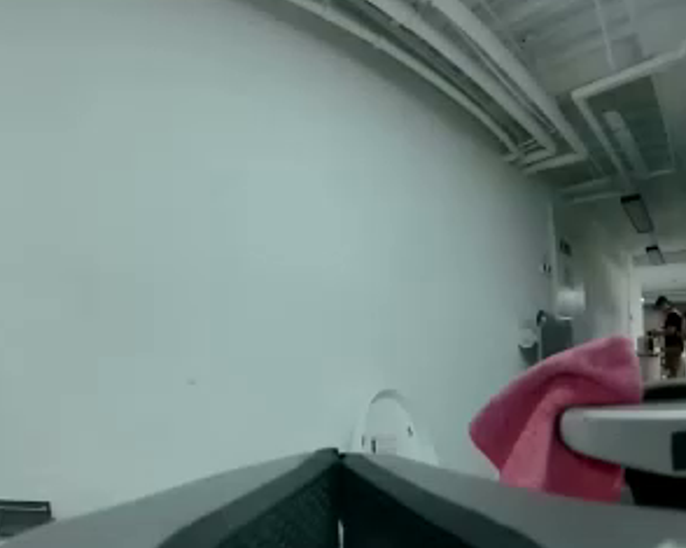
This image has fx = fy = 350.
What's nearer the camera in this picture, point <395, 185> or point <199, 432>? Reply in plain English.
Between point <395, 185> and point <199, 432>, the one more in the foreground is point <199, 432>.
If I'm looking through this camera, how far away is point <136, 378>? Reply in plain English.
As far as I can tell, point <136, 378> is 0.88 metres from the camera.
Point <327, 406> nearer to the lens than point <397, 271>? (Y/N)
Y.
I want to know how far point <297, 59> is from the camera. Reply in plain English.
The distance between the lens and point <297, 59> is 1.38 metres.
depth from camera for point <155, 236>
Reply in plain English.
Measured from the camera, point <155, 236> is 0.96 metres away.
